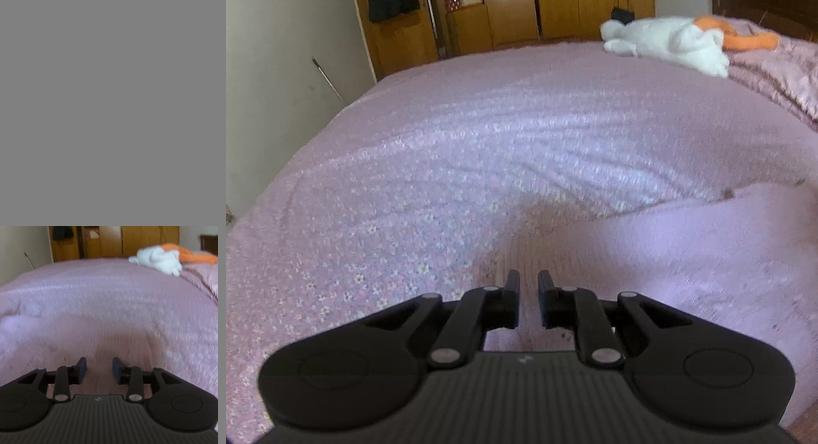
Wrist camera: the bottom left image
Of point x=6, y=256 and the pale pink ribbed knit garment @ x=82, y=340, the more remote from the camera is point x=6, y=256.
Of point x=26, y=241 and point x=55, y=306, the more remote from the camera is point x=26, y=241.
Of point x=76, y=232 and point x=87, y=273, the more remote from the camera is point x=76, y=232.
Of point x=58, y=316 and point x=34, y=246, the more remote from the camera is point x=34, y=246.
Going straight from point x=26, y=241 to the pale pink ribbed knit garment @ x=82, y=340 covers 119.3 inches.
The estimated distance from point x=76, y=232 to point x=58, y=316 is 122.8 inches.
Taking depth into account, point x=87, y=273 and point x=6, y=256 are 85.8 inches apart.
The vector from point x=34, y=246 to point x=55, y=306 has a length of 116.8 inches.
